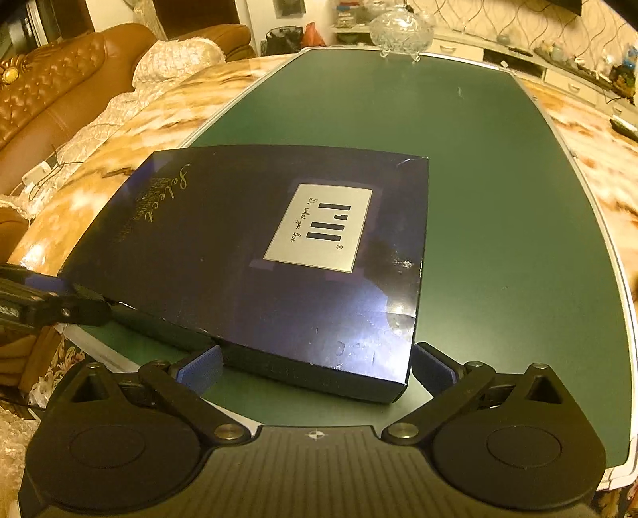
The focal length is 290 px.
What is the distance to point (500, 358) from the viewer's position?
0.166m

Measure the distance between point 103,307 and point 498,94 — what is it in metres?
0.646

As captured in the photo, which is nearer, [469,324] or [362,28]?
[469,324]

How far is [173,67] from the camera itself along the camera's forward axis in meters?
1.035

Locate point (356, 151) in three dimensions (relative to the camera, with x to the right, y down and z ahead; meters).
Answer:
(0.027, -0.083, 0.187)

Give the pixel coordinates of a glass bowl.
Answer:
[400, 29]

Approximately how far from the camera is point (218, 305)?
13.7 cm

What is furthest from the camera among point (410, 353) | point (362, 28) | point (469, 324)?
point (362, 28)

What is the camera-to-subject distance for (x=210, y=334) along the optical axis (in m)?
0.130

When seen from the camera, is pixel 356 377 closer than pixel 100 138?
Yes

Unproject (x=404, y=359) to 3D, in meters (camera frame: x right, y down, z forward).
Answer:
(0.035, 0.034, 0.113)

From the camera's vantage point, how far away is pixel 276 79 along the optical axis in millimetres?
495

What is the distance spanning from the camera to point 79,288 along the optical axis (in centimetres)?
16.1

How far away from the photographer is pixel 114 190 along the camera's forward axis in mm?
363

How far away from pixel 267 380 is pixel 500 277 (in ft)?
0.612

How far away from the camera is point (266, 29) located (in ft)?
5.424

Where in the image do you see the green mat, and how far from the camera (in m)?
[498,199], 0.248 m

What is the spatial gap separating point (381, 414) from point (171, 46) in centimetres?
169.5

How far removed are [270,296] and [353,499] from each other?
10.5cm
